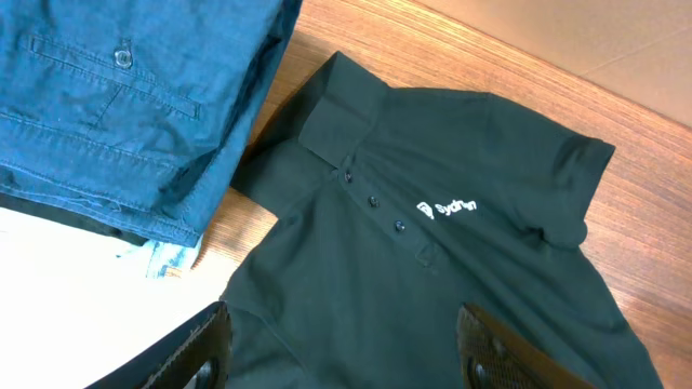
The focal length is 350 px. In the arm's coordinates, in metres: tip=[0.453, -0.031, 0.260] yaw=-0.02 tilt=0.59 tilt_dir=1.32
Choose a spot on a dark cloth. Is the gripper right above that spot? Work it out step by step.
Dark cloth: pixel (351, 286)
Going straight down, the gripper lands at: (304, 257)
Error right in the picture ~ 0.051 m
Error up in the picture ~ -0.030 m
Picture right, in the arm's axes = (cos(yaw), sin(yaw)) = (cos(-0.02), sin(-0.02)) = (1.000, -0.020)
Picture up, in the arm's axes = (-sin(yaw), cos(yaw)) = (0.020, 1.000)
Move = error right * picture right + error up * picture up = 0.051 * (1.000, -0.020) + (-0.030) * (0.020, 1.000) = (0.050, -0.031) m
Target = tip + move = (0.453, -0.031) + (0.050, -0.031) = (0.503, -0.062) m
Length of the move = sqrt(0.050**2 + (-0.031)**2) = 0.059 m
Lined up (within 0.02 m)? 0.059 >= 0.02, so no
